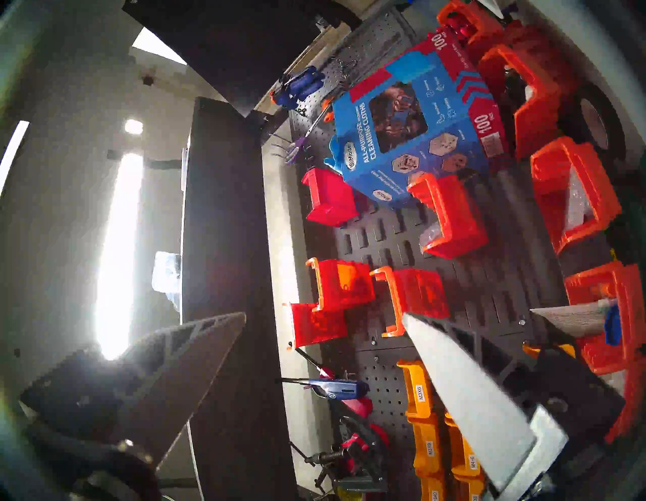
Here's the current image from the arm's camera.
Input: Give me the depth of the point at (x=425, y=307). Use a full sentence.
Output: The point at (x=425, y=307) has a depth from the camera of 35.4cm.
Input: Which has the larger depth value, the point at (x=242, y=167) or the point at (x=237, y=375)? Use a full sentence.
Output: Measured from the camera, the farther of the point at (x=242, y=167) and the point at (x=237, y=375) is the point at (x=242, y=167).
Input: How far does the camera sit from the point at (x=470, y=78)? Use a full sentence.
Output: Seen from the camera, the point at (x=470, y=78) lies at a depth of 27.5cm.
